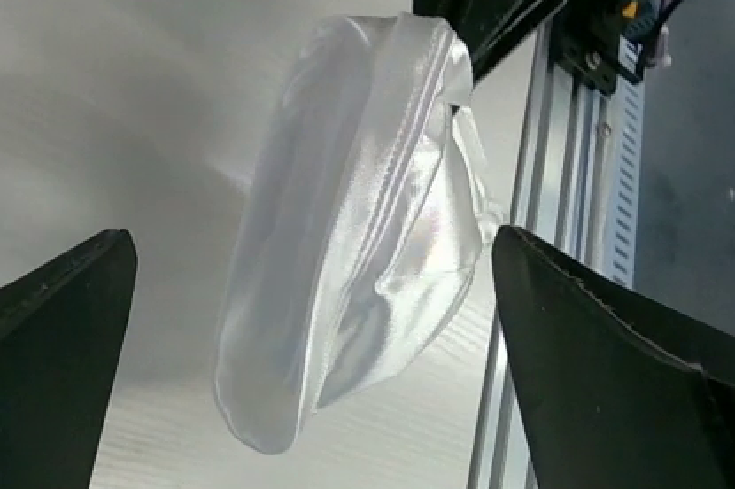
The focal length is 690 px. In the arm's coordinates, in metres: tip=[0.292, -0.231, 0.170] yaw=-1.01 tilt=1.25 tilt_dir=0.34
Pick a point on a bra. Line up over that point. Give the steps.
Bra: at (351, 211)
Where the gripper would land: (98, 309)
Gap right in the picture ≈ 0.026 m
Gap up in the picture ≈ 0.015 m
Picture right, in the arm's axes = (cos(yaw), sin(yaw)) = (cos(-1.01), sin(-1.01)) = (0.532, -0.847)
Picture up, in the arm's axes = (-sin(yaw), cos(yaw)) = (0.847, 0.532)
Move = gap right * picture right + gap up * picture up = 0.026 * (0.532, -0.847) + 0.015 * (0.847, 0.532) = (0.027, -0.014) m
Goal = tip + move = (0.292, -0.231) + (0.027, -0.014) = (0.319, -0.245) m
Distance to move = sqrt(0.027^2 + (-0.014)^2) = 0.030 m
Lined up before the move (within 0.02 m)? 0.030 >= 0.02, so no
